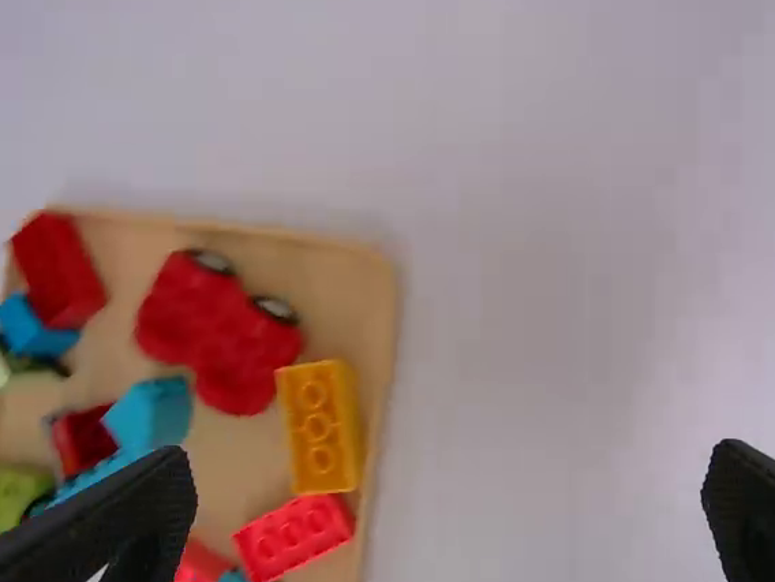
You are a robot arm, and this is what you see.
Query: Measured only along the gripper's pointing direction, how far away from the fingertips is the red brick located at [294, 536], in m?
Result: About 0.121 meters
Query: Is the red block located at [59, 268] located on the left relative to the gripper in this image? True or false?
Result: True
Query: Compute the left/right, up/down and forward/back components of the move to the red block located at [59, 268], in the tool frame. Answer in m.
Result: Left: 0.234 meters, then down: 0.060 meters, then forward: 0.217 meters
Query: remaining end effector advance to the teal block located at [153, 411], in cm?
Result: About 15.0 centimeters
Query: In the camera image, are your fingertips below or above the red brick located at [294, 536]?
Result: Above
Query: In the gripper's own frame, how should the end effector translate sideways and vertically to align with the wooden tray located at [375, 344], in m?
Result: Left: 0.039 meters, then down: 0.082 meters
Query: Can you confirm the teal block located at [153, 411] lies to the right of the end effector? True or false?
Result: False
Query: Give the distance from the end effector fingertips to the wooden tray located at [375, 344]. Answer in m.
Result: About 0.191 meters
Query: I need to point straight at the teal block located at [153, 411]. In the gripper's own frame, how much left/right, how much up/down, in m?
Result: Left: 0.156 meters, then down: 0.113 meters
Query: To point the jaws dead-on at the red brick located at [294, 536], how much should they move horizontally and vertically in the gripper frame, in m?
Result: Left: 0.082 meters, then down: 0.171 meters
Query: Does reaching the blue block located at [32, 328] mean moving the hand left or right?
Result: Left
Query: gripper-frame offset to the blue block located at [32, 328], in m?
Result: Left: 0.246 meters, then down: 0.090 meters, then forward: 0.196 meters
